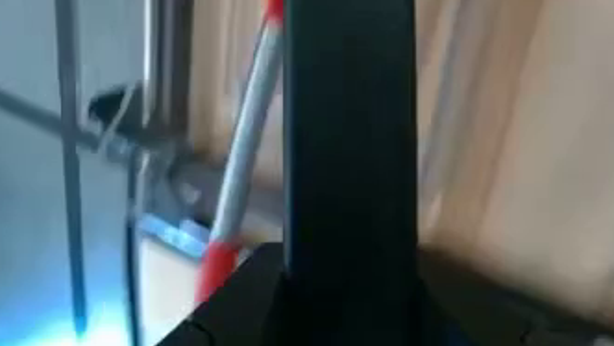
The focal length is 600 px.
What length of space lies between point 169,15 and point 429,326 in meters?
0.339

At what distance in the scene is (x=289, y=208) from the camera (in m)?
0.090

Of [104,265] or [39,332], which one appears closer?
[104,265]

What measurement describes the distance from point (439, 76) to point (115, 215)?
1.675 meters

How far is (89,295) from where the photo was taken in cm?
207.7

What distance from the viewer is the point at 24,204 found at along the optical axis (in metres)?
2.087

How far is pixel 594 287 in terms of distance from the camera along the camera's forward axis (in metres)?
0.314

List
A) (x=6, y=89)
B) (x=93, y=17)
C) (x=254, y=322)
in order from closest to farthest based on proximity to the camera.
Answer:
(x=254, y=322)
(x=93, y=17)
(x=6, y=89)

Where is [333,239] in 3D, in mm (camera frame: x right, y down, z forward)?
(4, 10, 89)

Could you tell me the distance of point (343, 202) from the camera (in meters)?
0.090

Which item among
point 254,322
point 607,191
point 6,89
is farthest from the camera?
point 6,89

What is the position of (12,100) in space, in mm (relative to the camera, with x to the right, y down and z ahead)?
(-970, -236, 1925)

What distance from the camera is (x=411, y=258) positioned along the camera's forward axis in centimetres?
9.0

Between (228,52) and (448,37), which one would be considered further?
(228,52)

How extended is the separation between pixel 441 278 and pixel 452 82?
0.239 m

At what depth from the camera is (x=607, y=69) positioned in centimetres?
27.6

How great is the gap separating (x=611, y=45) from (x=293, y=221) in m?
0.238

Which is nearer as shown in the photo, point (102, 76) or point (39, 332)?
point (102, 76)

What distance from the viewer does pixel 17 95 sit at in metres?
1.899

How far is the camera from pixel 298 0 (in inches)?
3.60

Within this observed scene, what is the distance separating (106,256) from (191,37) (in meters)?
1.699

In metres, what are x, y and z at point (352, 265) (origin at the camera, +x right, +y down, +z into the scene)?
(0.007, 0.014, 0.089)
